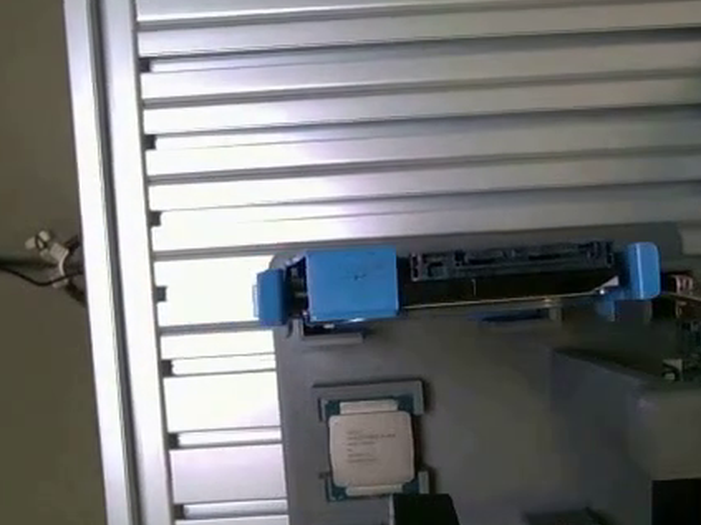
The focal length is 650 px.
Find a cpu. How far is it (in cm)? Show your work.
Pixel: (370, 451)
Endpoints: (330, 457), (413, 451)
Size in pixels = sqrt((413 - 330)^2 + (457 - 451)^2) = 83 px
Physical size: about 4.1 cm
Distance = focal length * physical size / size in pixels = 650 * 4.1 / 83 = 32.1 cm
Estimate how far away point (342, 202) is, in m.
0.342
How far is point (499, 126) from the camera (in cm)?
34.0
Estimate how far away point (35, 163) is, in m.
1.136
